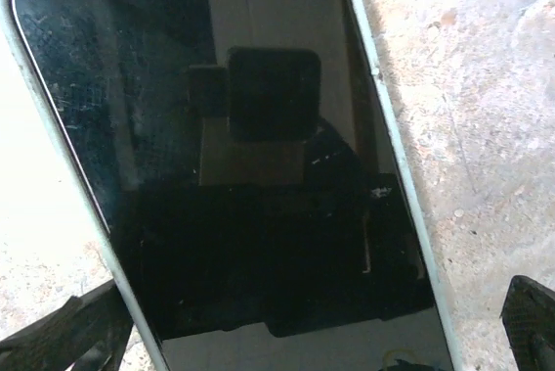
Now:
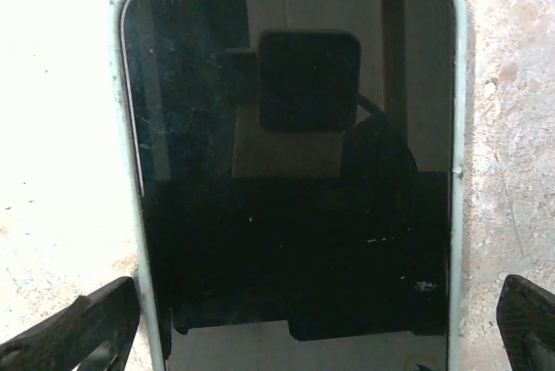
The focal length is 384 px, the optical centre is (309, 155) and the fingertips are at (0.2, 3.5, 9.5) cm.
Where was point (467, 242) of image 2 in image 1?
[423, 181]
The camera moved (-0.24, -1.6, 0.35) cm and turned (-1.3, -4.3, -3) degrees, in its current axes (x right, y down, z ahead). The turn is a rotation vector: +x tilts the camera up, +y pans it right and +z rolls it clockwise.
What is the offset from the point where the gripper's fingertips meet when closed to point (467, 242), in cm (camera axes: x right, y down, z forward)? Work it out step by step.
In image 1: (423, 181)
Lens distortion: small
Without the rotation = (423, 181) rotated by (1.3, 4.3, 3) degrees = (454, 180)
Disparity in y = 180 − 242 = -62 px
Pixels from centre = 180 − 155 = 25 px
Depth = (focal length × move down − pixels from centre × move ahead) ÷ disparity = (384 × (-1.6) − 25 × 0.35) ÷ (-62) = (-614.4 − 8.75) ÷ (-62) = -623.15 ÷ (-62) = 10.1 cm
Right of the camera = (x − centre x) × depth ÷ focal length = (467 − 309) × 10.1 ÷ 384 = 4.2 cm
Down from the camera = (y − centre y) × depth ÷ focal length = (242 − 155) × 10.1 ÷ 384 = 2.3 cm
Offset = (right, down, depth) − fingertips = (4.2, 2.3, 10.1) − (0.2, 3.5, 9.5) = (4.0, -1.2, 0.6) cm
Would the fingertips close on that exact spot? maybe
